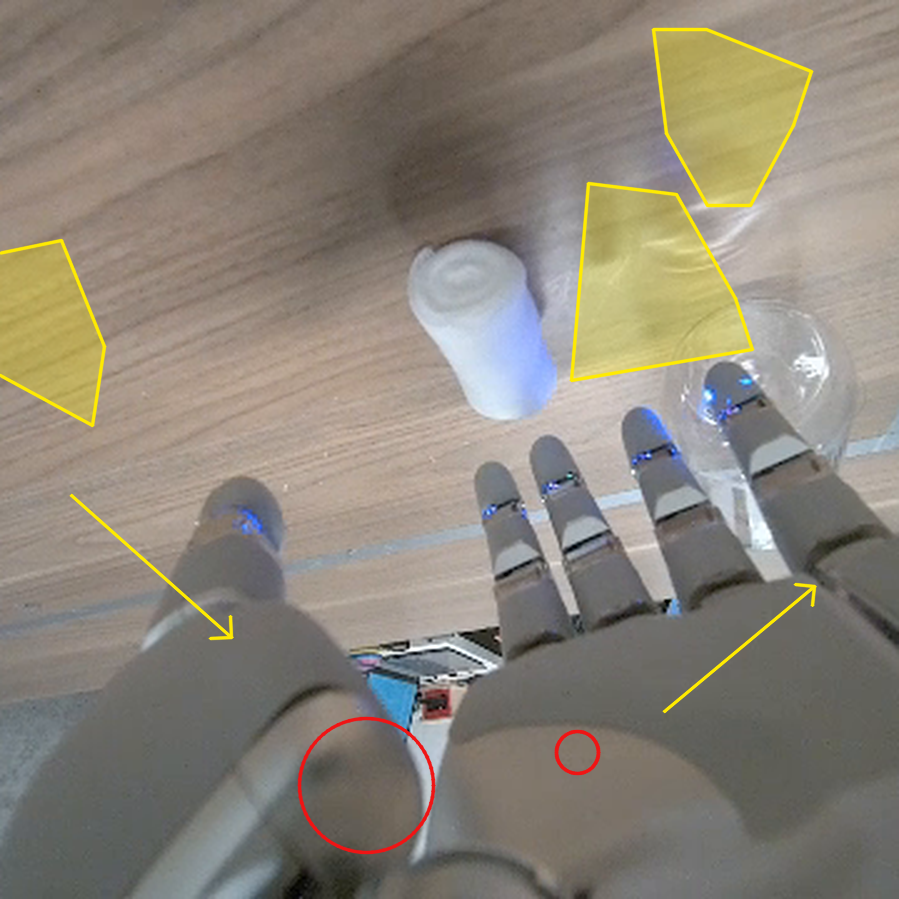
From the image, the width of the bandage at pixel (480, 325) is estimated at 33 millimeters.
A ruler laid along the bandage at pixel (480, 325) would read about 57 millimeters.
